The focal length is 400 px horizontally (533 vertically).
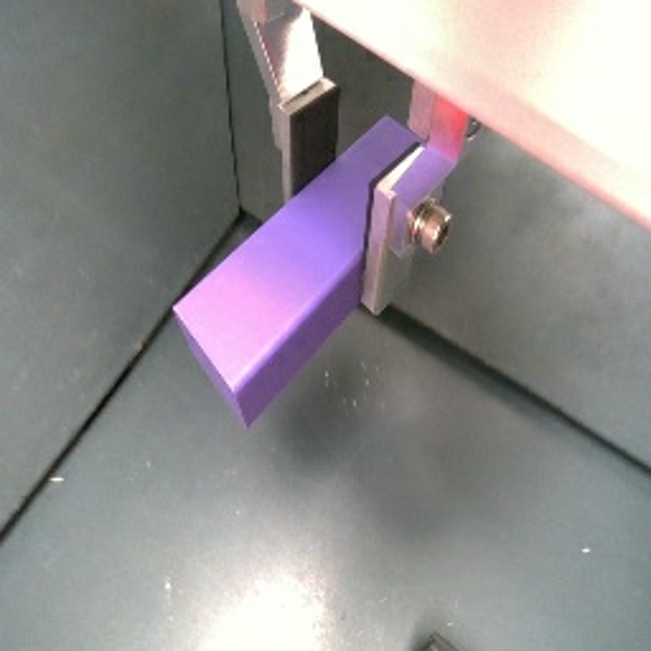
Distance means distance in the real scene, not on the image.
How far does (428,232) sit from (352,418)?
132mm

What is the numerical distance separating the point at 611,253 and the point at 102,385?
294 millimetres

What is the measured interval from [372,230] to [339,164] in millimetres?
45

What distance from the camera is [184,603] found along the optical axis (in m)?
0.202

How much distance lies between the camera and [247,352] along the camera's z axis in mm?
133

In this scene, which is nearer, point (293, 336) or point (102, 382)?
point (293, 336)

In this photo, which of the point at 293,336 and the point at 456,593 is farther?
the point at 456,593

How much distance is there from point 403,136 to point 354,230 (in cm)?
4.8

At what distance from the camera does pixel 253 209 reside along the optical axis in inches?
11.63

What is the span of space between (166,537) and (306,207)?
15.5 centimetres

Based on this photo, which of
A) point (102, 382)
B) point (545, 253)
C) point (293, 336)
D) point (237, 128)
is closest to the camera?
point (293, 336)

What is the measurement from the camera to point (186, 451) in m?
0.234

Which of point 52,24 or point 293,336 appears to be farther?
point 52,24

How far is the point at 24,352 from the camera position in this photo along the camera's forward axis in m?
0.217

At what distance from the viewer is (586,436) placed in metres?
0.229

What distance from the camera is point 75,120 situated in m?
0.231

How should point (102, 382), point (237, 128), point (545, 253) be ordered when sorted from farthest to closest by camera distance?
1. point (237, 128)
2. point (102, 382)
3. point (545, 253)

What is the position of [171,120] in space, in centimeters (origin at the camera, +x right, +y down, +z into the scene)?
(-9.8, -10.4, 26.5)

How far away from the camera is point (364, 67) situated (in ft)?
0.821

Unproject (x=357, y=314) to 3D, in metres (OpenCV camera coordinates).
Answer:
(0.027, -0.007, 0.269)

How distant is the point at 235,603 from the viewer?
0.201m

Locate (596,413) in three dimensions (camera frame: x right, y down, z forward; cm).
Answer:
(15.4, 3.5, 21.8)

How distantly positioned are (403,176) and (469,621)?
0.166 metres
